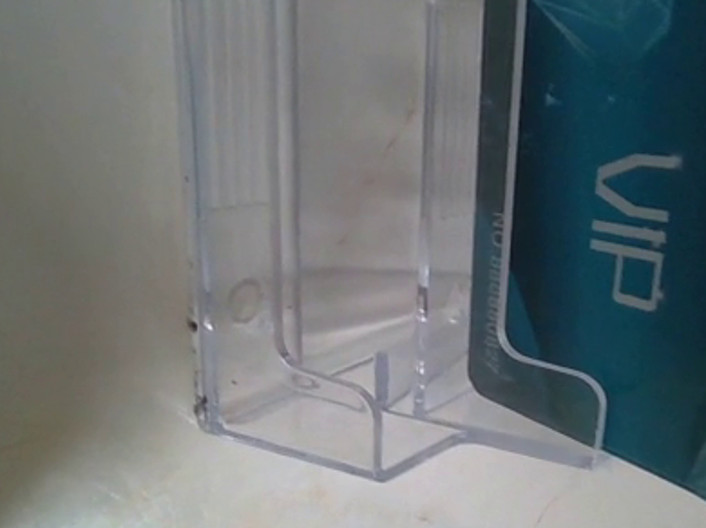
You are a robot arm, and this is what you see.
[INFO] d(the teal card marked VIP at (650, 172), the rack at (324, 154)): 5.5cm
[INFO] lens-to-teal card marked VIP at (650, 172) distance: 9.3cm
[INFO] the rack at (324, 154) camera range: 12.5cm
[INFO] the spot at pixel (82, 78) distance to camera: 8.9cm
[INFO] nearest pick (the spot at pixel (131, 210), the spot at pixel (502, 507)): The spot at pixel (131, 210)
